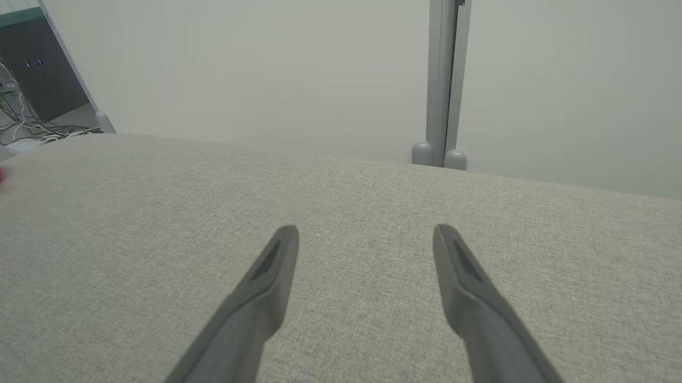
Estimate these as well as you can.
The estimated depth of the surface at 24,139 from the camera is 162.5 cm.
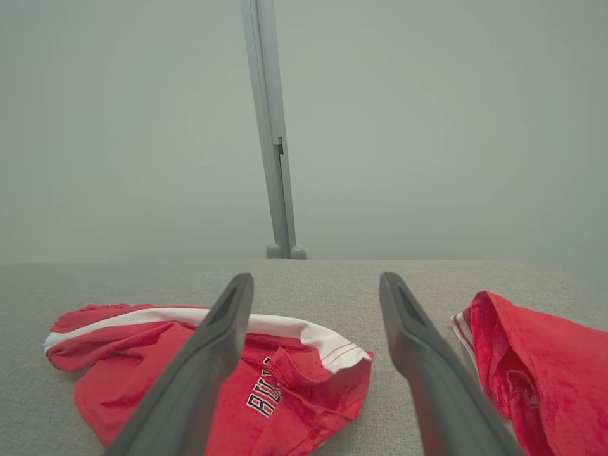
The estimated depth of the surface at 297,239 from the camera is 79.0 cm.
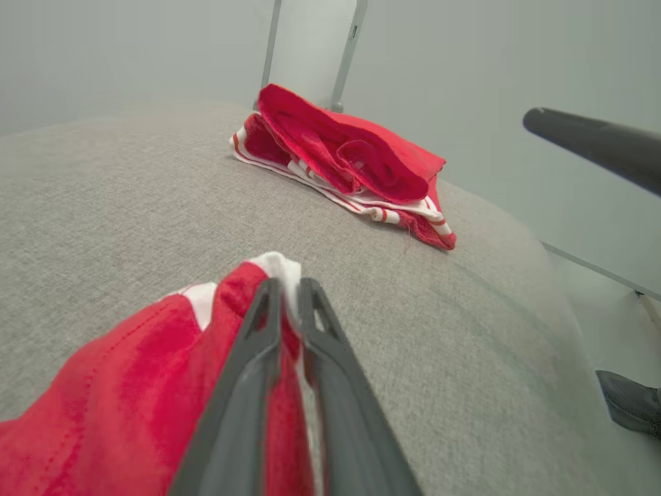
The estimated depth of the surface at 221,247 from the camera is 20.5 cm.
